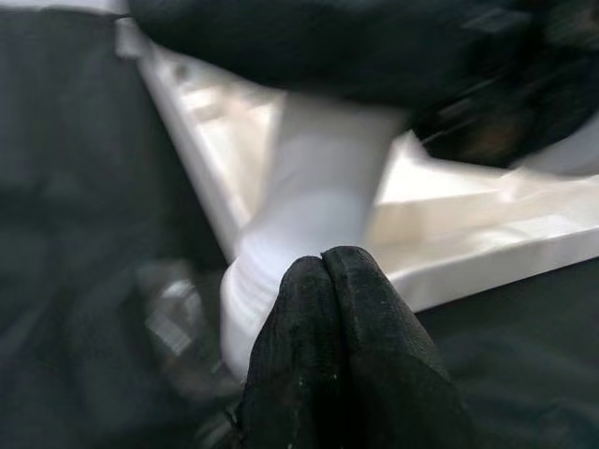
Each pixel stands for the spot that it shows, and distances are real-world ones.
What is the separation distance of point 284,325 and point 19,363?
0.18m

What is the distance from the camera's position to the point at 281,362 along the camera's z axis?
0.06 meters

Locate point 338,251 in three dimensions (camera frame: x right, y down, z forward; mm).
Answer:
(8, 6, 90)

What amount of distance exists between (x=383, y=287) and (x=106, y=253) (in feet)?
0.71

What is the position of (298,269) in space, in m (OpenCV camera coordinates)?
(-0.002, 0.010, 0.083)

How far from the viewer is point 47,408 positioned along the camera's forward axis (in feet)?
0.53

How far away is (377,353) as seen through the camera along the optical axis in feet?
0.20

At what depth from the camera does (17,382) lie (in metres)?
0.17

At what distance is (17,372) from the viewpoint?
171 mm

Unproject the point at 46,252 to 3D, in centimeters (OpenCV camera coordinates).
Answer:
(-16.2, 1.7, 23.3)

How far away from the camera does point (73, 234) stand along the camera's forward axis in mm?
248

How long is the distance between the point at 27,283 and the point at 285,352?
21.9cm

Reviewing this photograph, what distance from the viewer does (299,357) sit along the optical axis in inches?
2.36

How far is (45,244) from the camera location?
23.7 cm

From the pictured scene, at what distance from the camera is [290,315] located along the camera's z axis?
0.07m

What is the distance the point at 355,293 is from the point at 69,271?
215 mm
